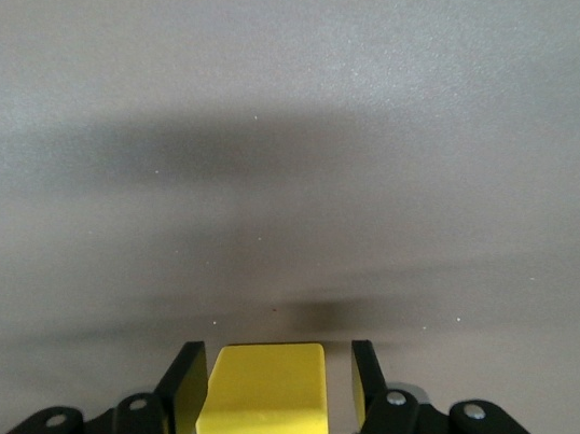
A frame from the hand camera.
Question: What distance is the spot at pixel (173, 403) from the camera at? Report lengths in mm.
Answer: 121 mm

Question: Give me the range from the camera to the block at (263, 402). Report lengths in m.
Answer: 0.160 m

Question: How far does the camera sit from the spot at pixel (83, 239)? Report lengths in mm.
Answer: 193 mm

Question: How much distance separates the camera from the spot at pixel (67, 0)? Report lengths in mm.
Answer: 167 mm

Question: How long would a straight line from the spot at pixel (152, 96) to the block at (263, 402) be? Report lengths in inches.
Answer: 5.1 in

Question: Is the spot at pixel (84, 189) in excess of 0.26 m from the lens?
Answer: nope

